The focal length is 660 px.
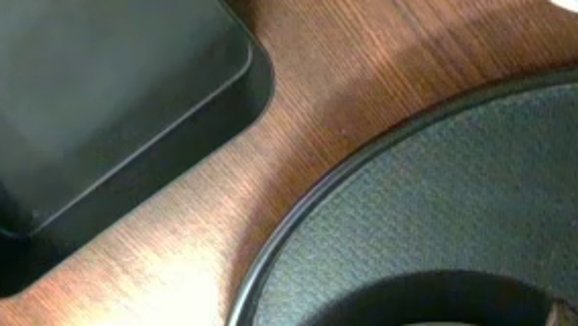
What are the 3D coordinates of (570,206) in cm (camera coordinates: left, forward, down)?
(-13.8, 34.4, 2.1)

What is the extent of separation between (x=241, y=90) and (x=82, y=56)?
0.250 feet

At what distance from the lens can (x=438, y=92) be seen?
317 mm

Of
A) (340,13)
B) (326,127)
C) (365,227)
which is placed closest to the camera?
(340,13)

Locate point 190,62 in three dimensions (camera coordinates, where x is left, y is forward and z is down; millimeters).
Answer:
(46, 303, -47)

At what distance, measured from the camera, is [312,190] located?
331mm

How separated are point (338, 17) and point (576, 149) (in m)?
0.132

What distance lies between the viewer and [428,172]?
33.2 cm

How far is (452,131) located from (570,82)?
2.20 inches

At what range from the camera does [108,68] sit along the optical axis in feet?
0.991

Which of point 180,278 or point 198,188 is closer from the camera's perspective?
point 198,188

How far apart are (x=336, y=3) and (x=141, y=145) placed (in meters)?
0.116

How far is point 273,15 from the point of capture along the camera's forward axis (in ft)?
0.976

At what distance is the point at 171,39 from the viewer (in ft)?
0.976

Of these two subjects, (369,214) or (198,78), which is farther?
(369,214)

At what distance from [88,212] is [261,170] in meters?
0.091

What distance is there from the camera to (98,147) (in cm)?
32.0

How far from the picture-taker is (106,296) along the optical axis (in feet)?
1.189

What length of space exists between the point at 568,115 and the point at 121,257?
0.766ft

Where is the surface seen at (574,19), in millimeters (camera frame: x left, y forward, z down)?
(-128, 304, -65)

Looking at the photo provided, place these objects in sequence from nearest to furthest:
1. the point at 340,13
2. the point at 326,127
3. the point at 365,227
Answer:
the point at 340,13, the point at 326,127, the point at 365,227

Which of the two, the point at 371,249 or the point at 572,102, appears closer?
the point at 572,102

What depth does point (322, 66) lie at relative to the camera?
30.9cm
